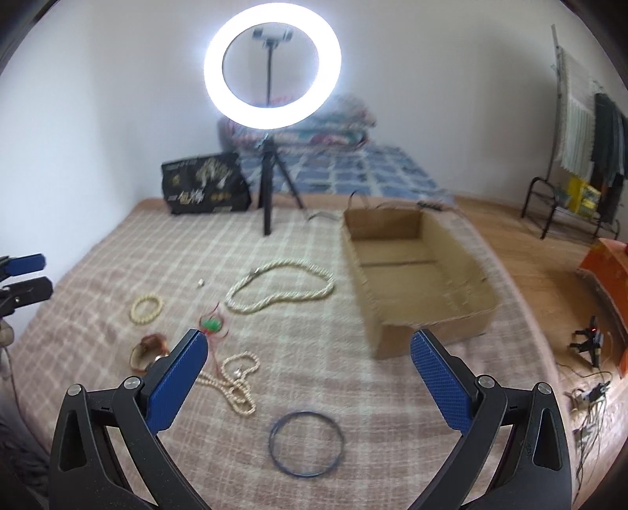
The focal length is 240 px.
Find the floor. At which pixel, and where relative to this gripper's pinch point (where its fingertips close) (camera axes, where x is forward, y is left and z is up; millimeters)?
(507, 225), offset (1064, -1315, 269)

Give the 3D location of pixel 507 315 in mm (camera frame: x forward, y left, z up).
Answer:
(265, -297, -82)

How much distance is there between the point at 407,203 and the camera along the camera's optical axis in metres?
0.578

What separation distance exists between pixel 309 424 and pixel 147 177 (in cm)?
83.4

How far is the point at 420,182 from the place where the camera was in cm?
80.3

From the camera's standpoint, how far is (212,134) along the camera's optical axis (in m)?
1.010

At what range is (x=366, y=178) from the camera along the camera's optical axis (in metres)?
0.814

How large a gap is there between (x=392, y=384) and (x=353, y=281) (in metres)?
0.154

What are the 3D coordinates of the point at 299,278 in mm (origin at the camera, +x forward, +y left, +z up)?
(361, 15, -26)

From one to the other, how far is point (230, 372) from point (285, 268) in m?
0.189

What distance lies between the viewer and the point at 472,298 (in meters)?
0.278

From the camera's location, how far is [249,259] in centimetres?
40.2

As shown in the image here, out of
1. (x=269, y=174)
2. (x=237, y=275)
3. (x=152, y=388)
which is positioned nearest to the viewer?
(x=152, y=388)

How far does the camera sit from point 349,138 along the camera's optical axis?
3.491 ft

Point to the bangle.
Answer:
[306,444]

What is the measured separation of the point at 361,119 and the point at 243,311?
102.8 centimetres

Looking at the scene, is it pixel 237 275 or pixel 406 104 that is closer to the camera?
pixel 237 275

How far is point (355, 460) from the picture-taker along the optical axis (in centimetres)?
15.7

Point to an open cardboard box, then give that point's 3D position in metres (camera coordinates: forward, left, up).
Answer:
[412, 274], at (0.353, -0.162, -0.022)

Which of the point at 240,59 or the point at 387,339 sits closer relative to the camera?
the point at 387,339

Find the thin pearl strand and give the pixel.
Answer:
(235, 383)
